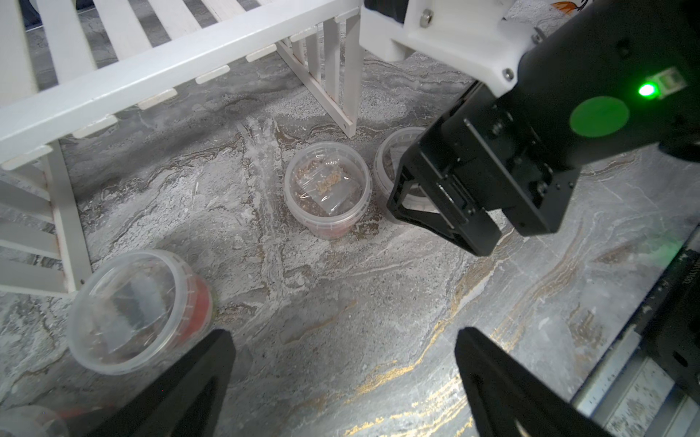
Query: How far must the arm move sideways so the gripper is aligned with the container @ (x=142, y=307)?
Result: For the container @ (x=142, y=307): 5.1 inches to the left.
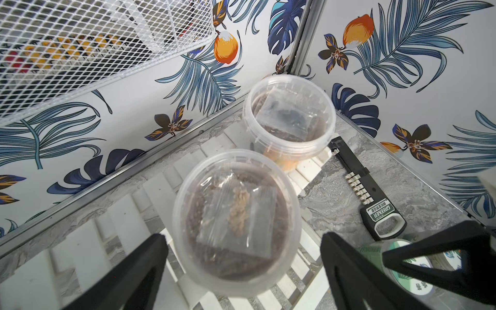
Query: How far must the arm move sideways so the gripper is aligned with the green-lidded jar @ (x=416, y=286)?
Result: For the green-lidded jar @ (x=416, y=286): 11.6 inches to the right.
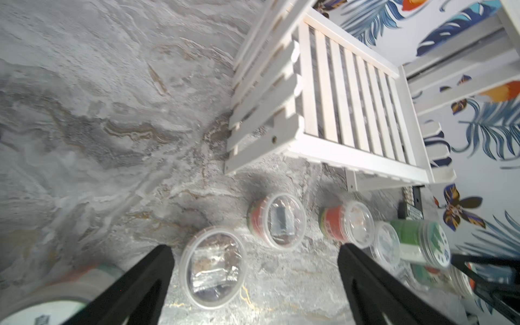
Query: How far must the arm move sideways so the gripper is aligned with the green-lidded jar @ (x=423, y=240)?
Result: For the green-lidded jar @ (x=423, y=240): 12.9 inches to the right.
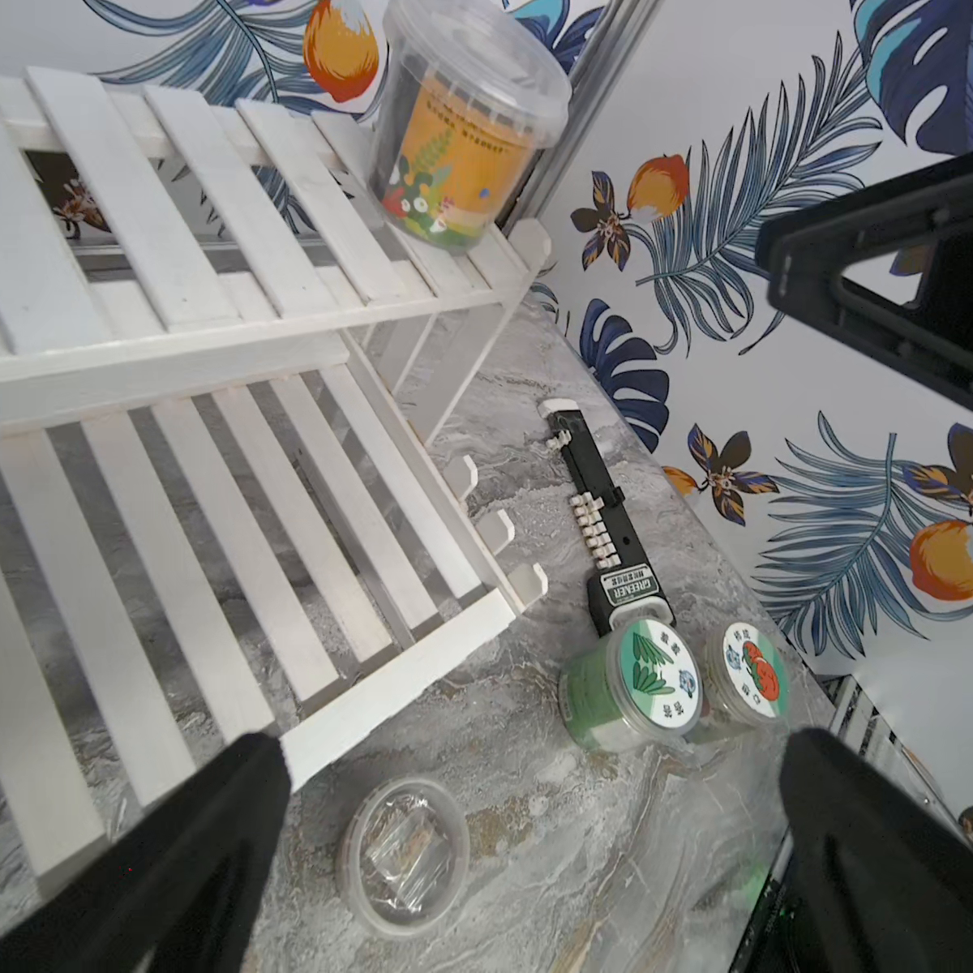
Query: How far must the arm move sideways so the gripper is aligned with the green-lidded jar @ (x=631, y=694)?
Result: For the green-lidded jar @ (x=631, y=694): 2.7 inches to the right.
